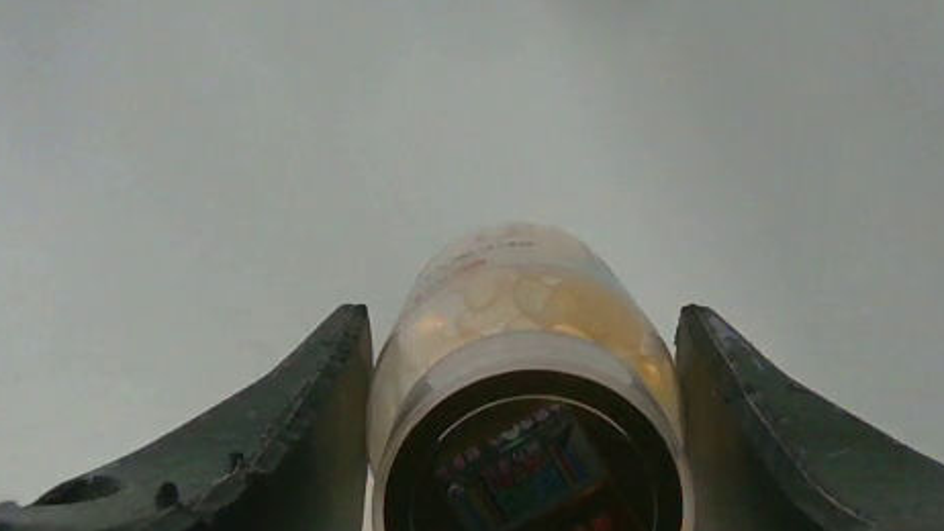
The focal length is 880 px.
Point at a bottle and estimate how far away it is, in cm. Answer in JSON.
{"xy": [532, 478], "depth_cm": 11.0}
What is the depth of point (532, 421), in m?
0.11
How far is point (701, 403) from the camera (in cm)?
12.9
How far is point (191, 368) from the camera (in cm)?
36.1
